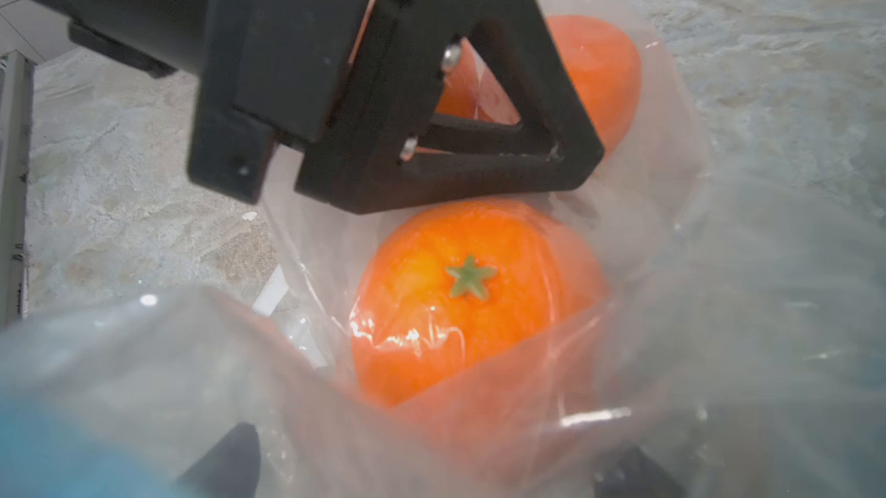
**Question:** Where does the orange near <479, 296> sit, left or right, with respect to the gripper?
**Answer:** right

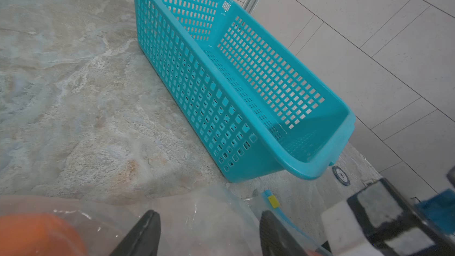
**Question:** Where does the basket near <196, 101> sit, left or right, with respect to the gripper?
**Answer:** left

